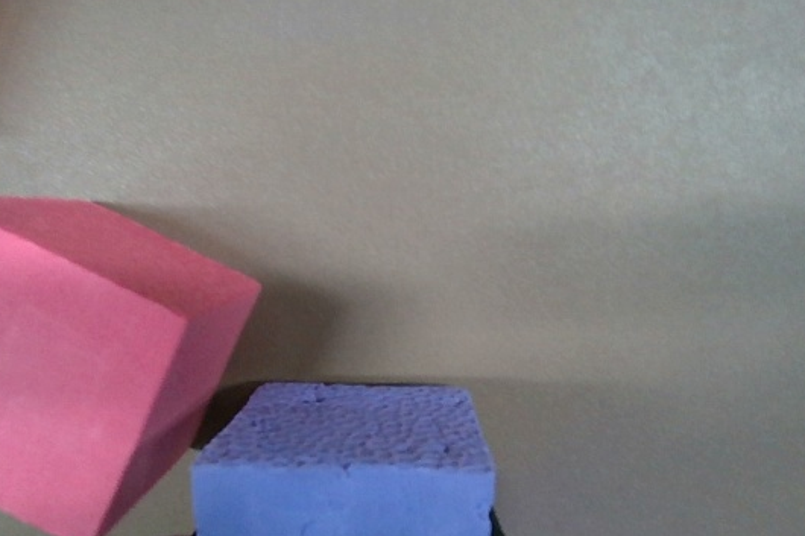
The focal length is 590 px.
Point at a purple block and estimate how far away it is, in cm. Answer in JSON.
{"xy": [345, 497], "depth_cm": 11.1}
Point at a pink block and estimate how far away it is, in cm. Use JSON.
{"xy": [72, 336], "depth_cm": 12.2}
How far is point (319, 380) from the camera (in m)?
0.183
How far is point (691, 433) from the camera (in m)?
0.182
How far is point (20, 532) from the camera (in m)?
0.194
